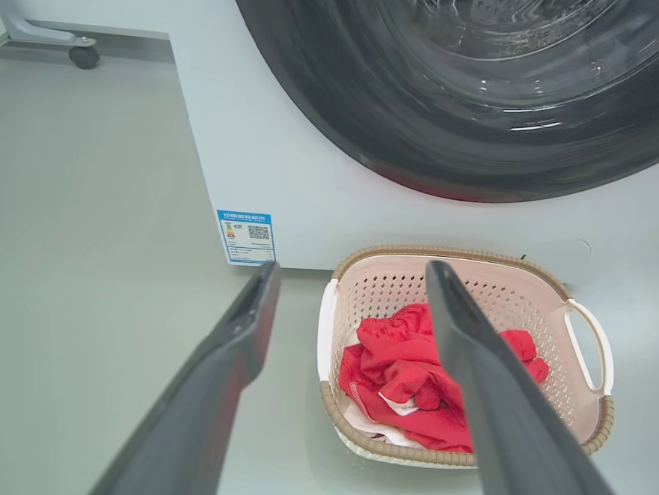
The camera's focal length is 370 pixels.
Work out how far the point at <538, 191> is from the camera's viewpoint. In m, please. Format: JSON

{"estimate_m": 0.392}

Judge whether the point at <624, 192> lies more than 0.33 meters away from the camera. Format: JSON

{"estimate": true}

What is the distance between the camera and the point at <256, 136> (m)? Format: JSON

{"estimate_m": 0.404}

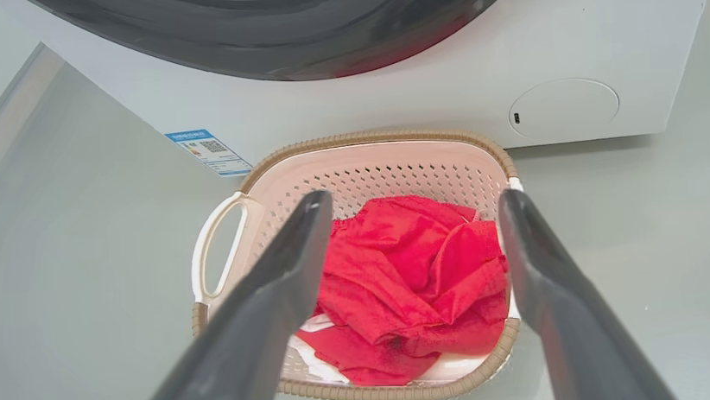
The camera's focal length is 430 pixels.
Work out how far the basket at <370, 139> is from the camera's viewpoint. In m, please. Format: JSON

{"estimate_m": 0.430}

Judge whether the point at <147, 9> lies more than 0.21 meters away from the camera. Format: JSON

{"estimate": true}

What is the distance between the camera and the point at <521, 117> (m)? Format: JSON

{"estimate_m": 0.430}

